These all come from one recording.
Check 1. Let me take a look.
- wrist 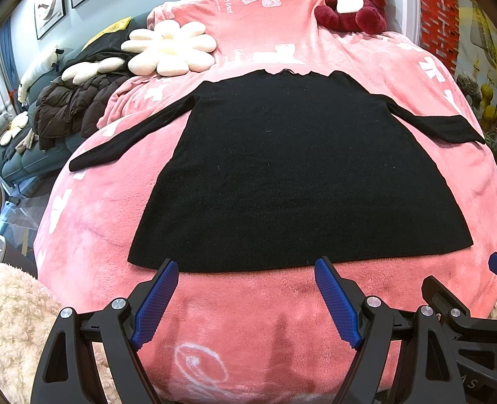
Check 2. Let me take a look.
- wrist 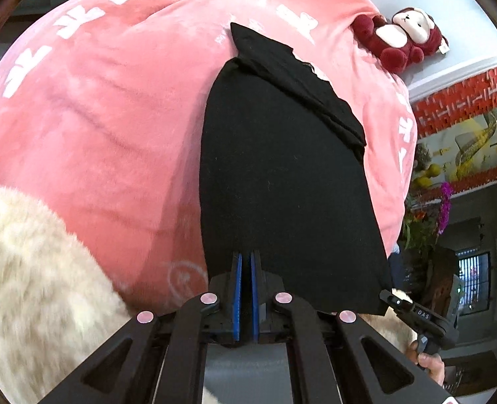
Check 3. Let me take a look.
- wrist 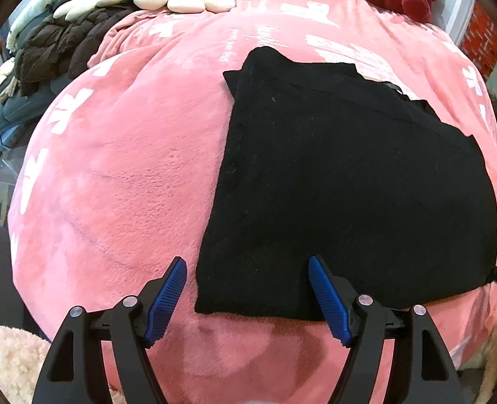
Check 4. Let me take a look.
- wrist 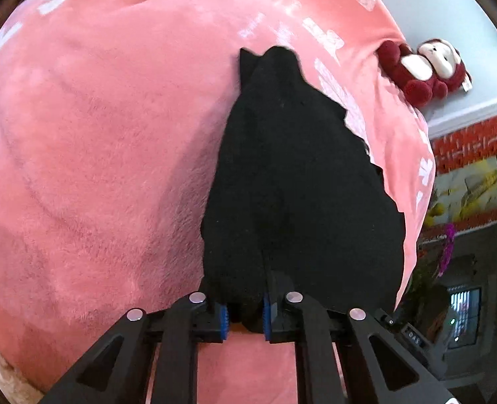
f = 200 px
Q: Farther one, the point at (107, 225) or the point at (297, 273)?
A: the point at (297, 273)
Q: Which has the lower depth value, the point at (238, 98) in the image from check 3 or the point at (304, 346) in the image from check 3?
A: the point at (304, 346) in the image from check 3
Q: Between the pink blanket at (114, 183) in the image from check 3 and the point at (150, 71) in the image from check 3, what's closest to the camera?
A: the pink blanket at (114, 183) in the image from check 3
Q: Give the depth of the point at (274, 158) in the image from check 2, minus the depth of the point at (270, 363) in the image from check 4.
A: 5.0 in
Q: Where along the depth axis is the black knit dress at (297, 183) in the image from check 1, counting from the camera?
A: 7.9 in
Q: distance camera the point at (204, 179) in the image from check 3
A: 5.7 in
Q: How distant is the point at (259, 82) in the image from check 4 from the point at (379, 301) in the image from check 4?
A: 12.0 in
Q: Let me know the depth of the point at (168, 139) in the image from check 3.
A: 6.3 in
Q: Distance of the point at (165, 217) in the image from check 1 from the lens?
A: 7.6 in
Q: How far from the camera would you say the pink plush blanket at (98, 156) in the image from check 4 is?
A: 3.3 in
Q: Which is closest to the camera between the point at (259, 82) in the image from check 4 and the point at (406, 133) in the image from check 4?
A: the point at (259, 82) in the image from check 4
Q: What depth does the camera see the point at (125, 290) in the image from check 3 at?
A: 4.4 in
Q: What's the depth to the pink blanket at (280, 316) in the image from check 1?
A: 5.4 in
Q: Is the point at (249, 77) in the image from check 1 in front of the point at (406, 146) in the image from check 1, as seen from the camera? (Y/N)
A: N
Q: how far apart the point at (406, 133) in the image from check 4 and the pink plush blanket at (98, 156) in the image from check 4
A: 34.3 in
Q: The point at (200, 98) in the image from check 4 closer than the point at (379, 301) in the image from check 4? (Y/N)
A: Y
